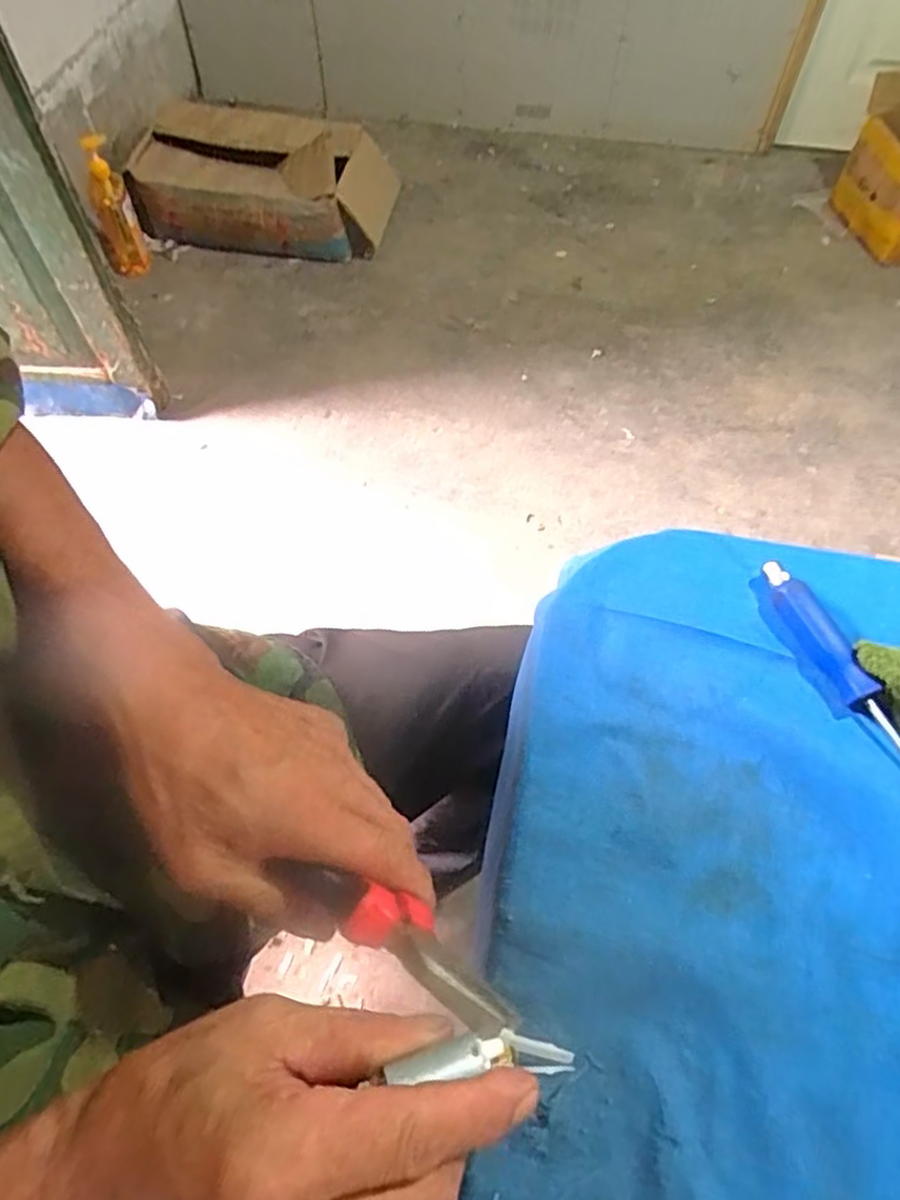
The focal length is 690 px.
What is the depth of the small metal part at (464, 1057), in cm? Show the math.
Opposite edges: (381, 1071), (575, 1057)
Actual span: about 6.6 cm
Apparent span = sqrt((575 - 381)^2 + (1071 - 1057)^2) = 195 px
Distance from the camera = focal length * actual span / apparent span = 690 * 6.6 / 195 = 23.4 cm
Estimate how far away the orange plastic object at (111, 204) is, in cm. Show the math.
Opposite edges: (86, 133), (138, 276)
Actual span: about 33.3 cm
Apparent span = sqrt((138 - 86)^2 + (276 - 133)^2) = 152 px
Distance from the camera = focal length * actual span / apparent span = 690 * 33.3 / 152 = 151.2 cm
